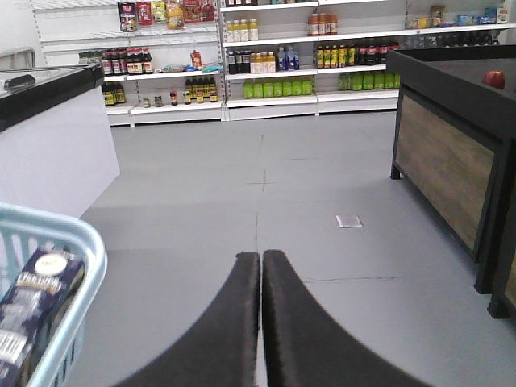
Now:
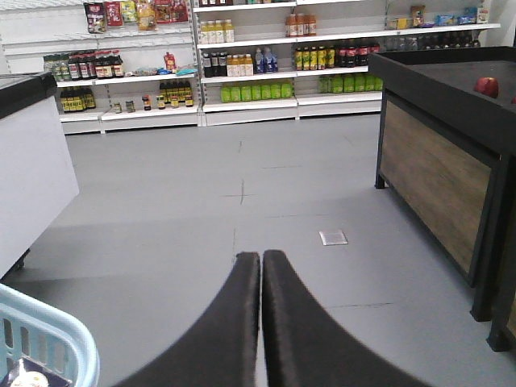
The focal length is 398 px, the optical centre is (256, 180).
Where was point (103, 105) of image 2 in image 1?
[133, 99]
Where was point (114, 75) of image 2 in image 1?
[143, 71]
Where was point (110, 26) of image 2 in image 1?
[141, 25]
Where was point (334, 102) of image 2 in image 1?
[353, 99]
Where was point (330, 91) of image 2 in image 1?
[349, 88]
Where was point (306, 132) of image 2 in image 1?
[326, 127]
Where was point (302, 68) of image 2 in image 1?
[323, 65]
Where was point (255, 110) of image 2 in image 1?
[277, 105]
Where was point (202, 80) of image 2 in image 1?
[226, 77]
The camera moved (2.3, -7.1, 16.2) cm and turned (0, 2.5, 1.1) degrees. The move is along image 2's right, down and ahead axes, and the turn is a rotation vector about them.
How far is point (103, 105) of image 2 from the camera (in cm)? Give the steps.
In image 1: (133, 99)
Lens distortion: small
With the camera's turn undone = (133, 99) rotated by (0, -2.5, -1.1) degrees = (112, 100)
Shift in x = 112 - 103 = 9 px, too small to triangulate
Estimated depth ≈ 406.2 cm
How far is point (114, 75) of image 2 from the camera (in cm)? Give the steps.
In image 1: (143, 71)
Lens distortion: small
With the camera's turn undone = (143, 71) rotated by (0, -2.5, -1.1) degrees = (122, 72)
Shift in x = 122 - 114 = 8 px, too small to triangulate
Estimated depth ≈ 372.9 cm
